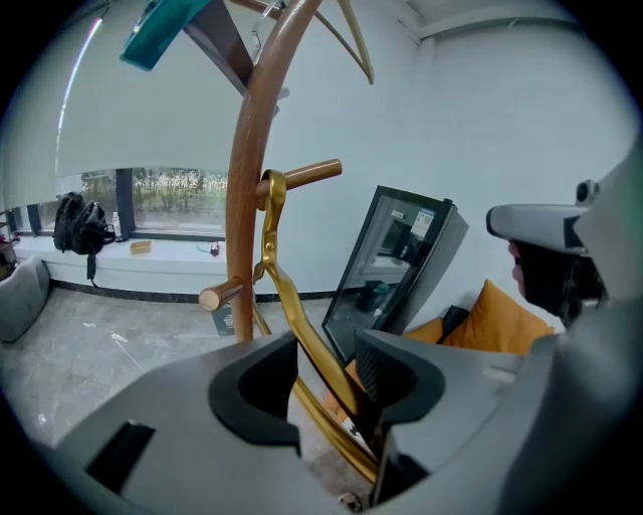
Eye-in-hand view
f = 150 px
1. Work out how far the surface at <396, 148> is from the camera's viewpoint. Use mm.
Around 940 mm
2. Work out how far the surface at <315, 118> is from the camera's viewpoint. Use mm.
Around 686 mm
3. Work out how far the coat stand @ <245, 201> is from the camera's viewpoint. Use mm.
Around 129 mm
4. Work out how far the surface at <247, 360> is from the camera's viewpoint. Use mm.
Around 51 mm
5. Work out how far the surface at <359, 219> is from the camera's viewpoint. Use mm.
Around 1129 mm
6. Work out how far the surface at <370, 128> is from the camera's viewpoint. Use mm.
Around 809 mm
